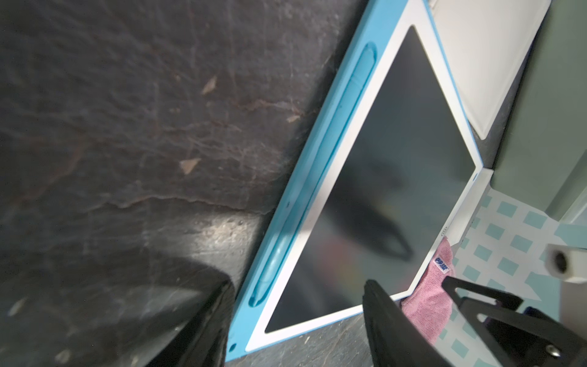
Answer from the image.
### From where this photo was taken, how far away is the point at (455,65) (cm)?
14.3

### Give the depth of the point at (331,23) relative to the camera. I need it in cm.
7.9

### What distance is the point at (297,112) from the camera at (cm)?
8.3

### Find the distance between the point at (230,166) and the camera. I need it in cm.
7.4

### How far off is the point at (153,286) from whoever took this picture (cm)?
7.2

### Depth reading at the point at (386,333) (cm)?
7.1

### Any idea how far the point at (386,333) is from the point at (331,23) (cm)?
10.7

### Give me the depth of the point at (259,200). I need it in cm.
8.7

